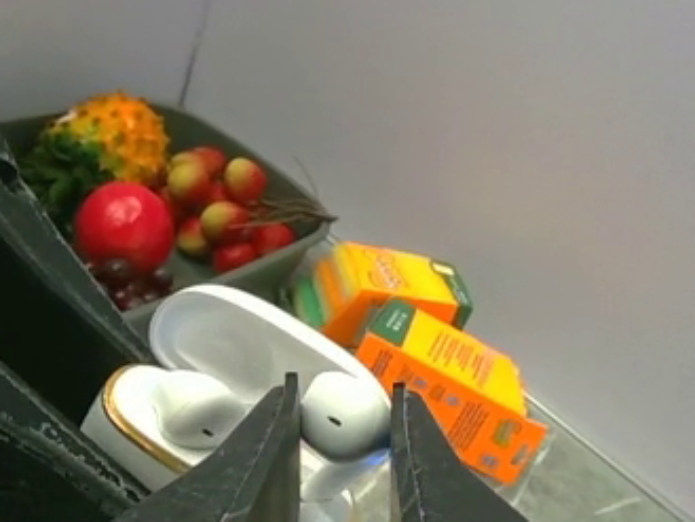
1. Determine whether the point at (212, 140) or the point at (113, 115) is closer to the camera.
the point at (113, 115)
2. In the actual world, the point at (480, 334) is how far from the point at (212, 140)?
13.3 inches
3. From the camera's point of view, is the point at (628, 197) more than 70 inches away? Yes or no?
no
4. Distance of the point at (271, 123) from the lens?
36.8 inches
